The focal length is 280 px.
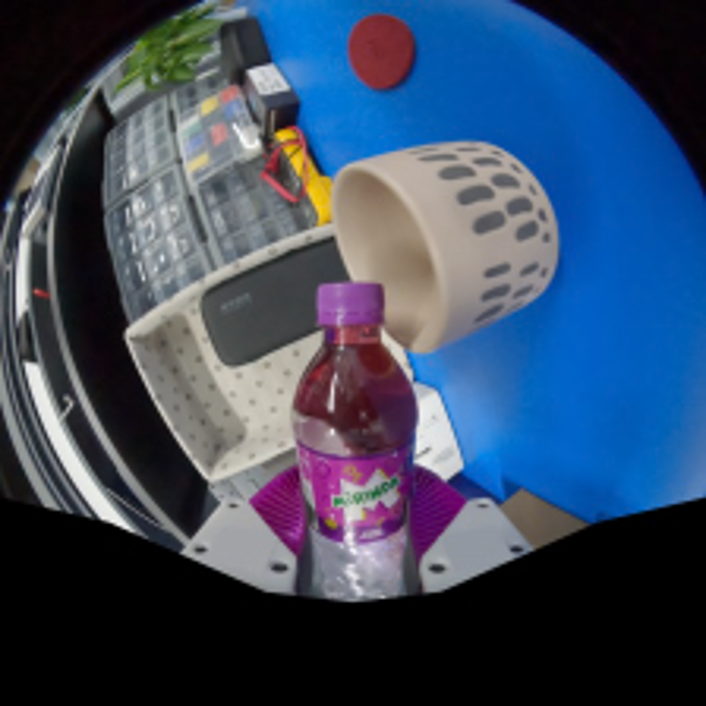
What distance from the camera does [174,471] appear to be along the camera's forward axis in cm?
39.0

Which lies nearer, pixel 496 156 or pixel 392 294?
pixel 496 156

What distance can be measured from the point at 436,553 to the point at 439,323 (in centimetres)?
8.1

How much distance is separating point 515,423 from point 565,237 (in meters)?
0.174

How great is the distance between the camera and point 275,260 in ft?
1.060

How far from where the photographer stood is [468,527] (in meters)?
0.078

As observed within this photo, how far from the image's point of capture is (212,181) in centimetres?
35.4

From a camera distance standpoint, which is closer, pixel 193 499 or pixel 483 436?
pixel 483 436

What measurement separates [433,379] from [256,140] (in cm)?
44.0

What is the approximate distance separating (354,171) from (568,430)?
21.1 cm

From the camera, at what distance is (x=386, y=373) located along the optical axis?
10.3cm

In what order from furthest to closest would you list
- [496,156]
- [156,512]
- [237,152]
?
[237,152], [156,512], [496,156]

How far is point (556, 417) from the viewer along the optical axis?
0.159 m

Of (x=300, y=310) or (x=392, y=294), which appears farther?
(x=300, y=310)

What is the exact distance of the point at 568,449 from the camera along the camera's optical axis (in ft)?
0.496

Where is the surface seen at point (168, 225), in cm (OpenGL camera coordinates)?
(-31.0, 21.2, -34.5)

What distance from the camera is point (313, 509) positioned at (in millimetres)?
107

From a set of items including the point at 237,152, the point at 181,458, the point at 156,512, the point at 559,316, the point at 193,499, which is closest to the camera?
the point at 559,316

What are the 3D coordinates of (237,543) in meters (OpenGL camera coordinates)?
(-0.039, -0.064, -0.068)

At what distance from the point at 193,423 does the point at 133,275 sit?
27.0cm

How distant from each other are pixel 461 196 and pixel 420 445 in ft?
1.062

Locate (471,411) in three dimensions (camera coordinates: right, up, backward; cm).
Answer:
(13.1, -6.7, -28.5)

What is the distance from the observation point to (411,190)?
7.8cm
